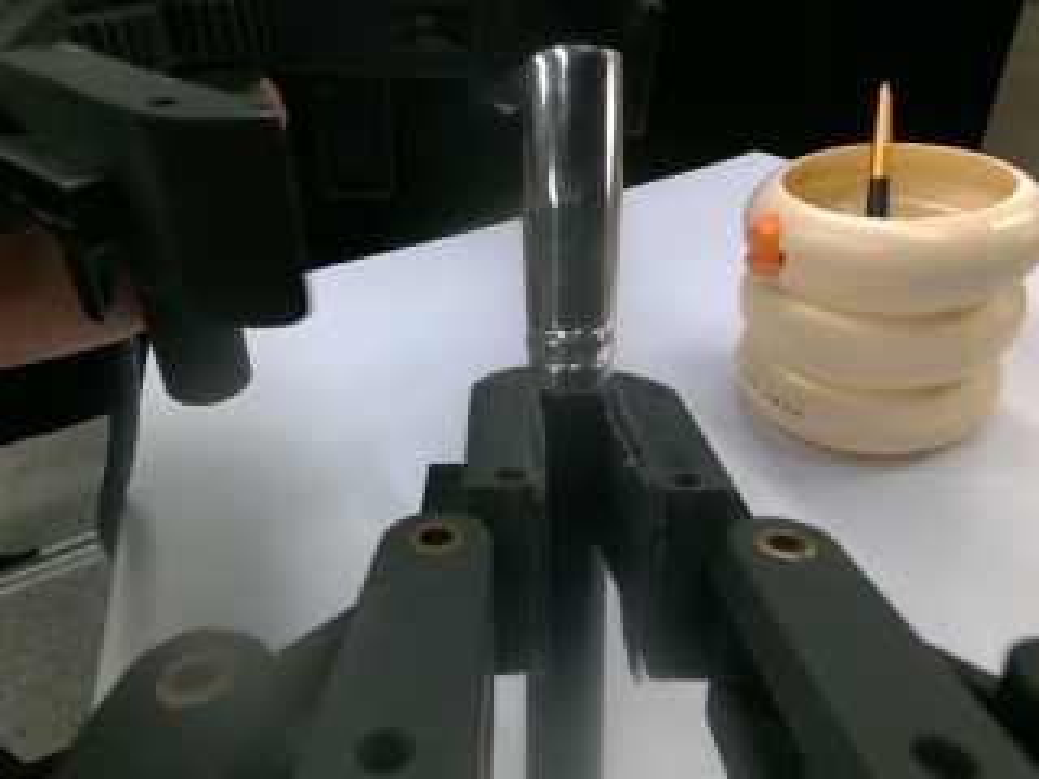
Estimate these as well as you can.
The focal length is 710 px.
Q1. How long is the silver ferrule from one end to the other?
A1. approximately 3.9cm

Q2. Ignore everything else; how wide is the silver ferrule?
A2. approximately 1.1cm

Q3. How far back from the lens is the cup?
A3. approximately 23.7cm

